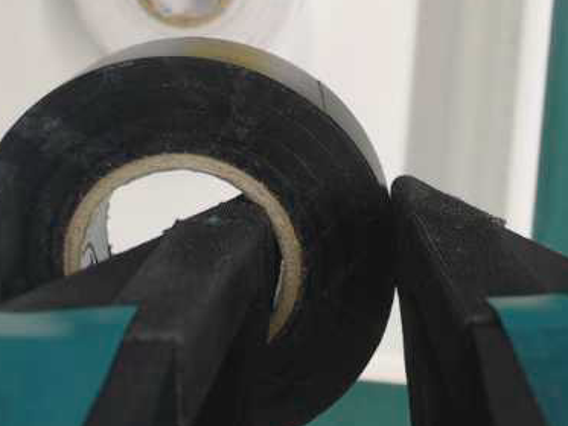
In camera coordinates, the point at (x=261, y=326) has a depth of 14.4 centimetres.
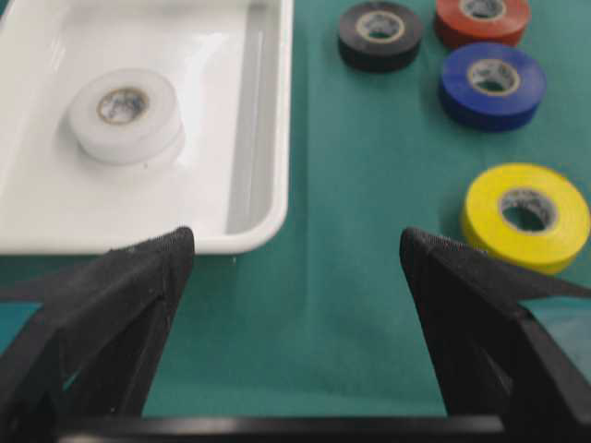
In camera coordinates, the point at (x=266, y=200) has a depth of 35.8 centimetres.
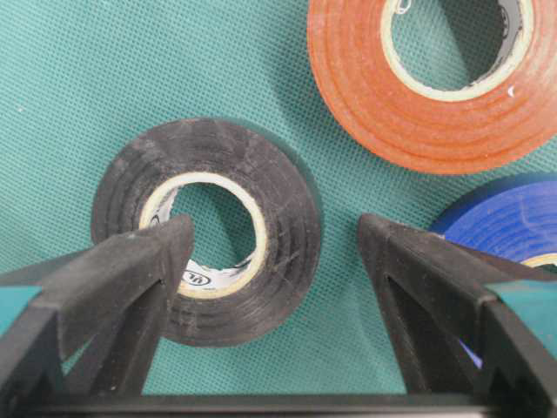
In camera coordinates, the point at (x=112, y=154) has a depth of 17.6 centimetres.
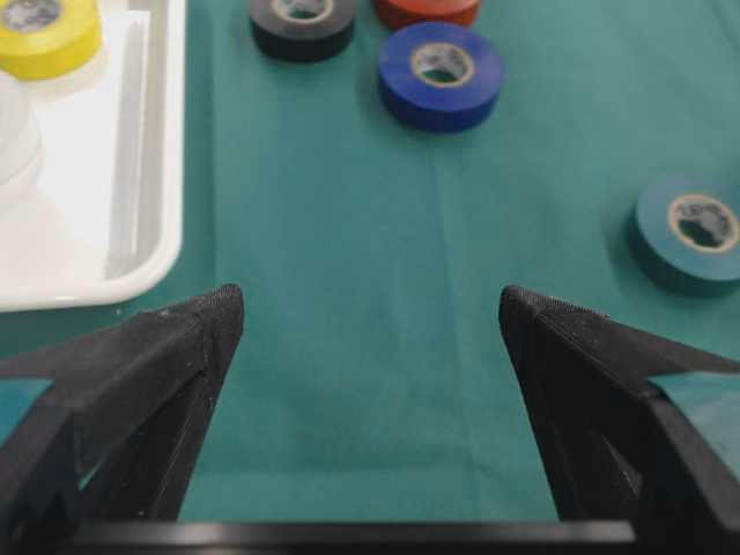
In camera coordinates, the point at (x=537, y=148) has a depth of 43.0 centimetres.
